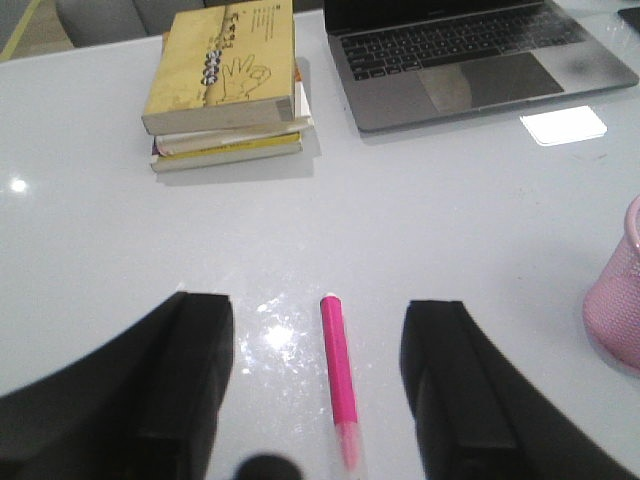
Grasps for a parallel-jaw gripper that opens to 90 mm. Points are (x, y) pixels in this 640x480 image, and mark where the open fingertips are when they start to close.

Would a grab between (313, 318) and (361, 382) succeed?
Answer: No

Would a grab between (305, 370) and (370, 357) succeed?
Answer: Yes

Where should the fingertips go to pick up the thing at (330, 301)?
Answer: [[311, 370], [365, 363]]

